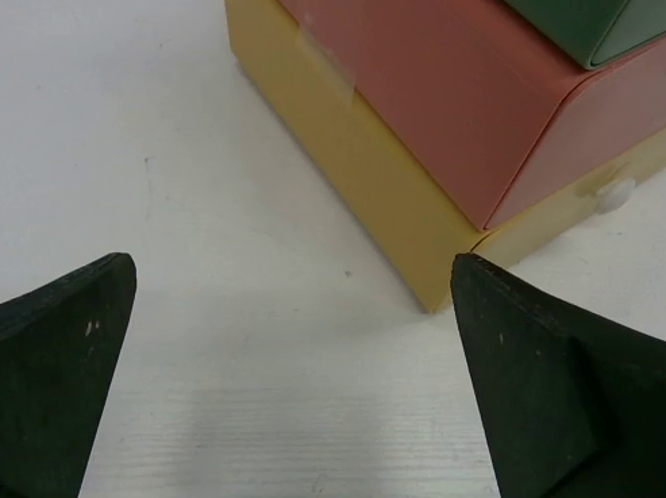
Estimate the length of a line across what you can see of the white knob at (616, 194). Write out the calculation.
Real span ≈ 1.8 cm
Edges: (599, 203), (635, 185)
Apparent span = sqrt((635 - 599)^2 + (203 - 185)^2) = 40 px
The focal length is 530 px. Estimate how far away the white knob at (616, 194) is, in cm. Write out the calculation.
Depth = focal length * real span / apparent span = 530 * 1.8 / 40 = 23.9 cm
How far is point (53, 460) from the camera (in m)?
0.106
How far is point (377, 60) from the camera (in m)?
0.188
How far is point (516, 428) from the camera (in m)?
0.103
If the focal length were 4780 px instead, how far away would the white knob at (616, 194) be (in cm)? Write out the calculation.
Depth = focal length * real span / apparent span = 4780 * 1.8 / 40 = 215.1 cm
